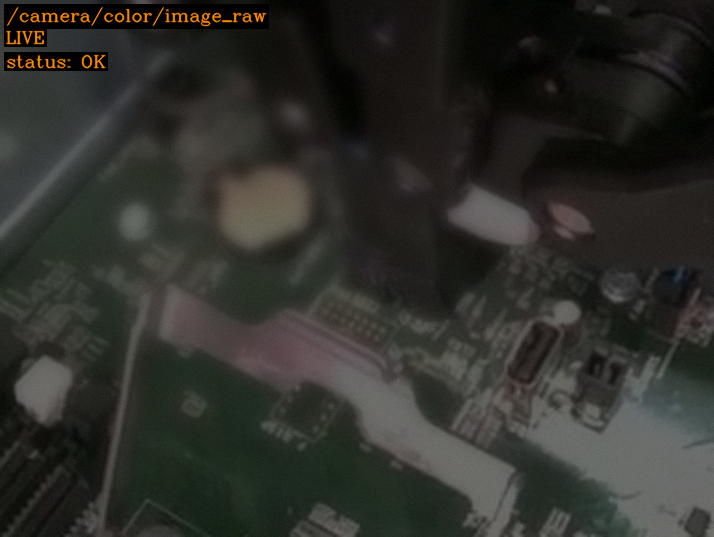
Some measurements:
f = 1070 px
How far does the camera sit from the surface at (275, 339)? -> Approx. 21 cm.
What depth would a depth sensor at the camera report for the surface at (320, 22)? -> Approx. 11 cm.
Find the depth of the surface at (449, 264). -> Approx. 15 cm.
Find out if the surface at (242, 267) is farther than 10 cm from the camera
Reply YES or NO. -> YES.
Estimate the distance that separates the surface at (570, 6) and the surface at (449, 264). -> Approx. 5 cm.
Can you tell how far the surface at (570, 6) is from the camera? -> Approx. 11 cm.
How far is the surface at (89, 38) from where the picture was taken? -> Approx. 22 cm.
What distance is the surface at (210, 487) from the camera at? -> Approx. 20 cm.
